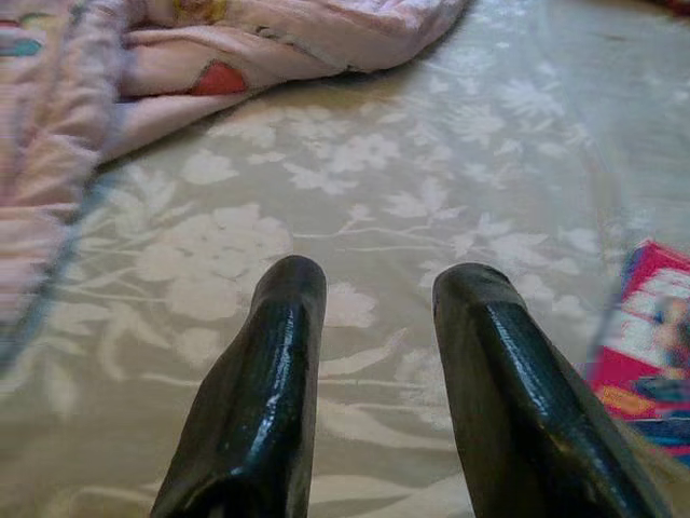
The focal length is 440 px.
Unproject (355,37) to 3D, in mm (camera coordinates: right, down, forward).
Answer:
(7, -263, 506)

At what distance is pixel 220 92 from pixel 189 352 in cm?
29.8

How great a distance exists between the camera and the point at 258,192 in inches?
15.61

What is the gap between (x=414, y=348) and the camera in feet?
1.00

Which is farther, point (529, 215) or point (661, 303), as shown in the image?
point (529, 215)

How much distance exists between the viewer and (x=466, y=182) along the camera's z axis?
0.44m

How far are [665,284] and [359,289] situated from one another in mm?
255

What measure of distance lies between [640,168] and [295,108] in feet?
1.29

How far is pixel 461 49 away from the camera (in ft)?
2.11

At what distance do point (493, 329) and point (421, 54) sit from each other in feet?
2.08

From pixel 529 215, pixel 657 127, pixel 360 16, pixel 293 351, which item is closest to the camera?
pixel 293 351

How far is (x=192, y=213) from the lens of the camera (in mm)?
370

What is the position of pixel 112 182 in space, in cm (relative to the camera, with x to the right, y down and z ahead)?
(-21.0, -6.9, 38.2)

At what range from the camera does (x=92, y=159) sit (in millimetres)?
361

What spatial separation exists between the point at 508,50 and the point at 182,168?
522 millimetres

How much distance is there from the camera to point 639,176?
0.47 metres

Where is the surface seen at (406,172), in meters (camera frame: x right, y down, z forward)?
(0.059, -0.090, 0.438)

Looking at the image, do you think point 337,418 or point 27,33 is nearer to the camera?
point 337,418

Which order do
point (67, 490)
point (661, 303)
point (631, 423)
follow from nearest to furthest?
point (67, 490)
point (631, 423)
point (661, 303)

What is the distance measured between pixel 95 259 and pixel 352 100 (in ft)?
1.09

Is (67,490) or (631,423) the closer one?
(67,490)

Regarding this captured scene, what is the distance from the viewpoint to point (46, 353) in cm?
27.7

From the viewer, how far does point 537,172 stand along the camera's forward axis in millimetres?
458
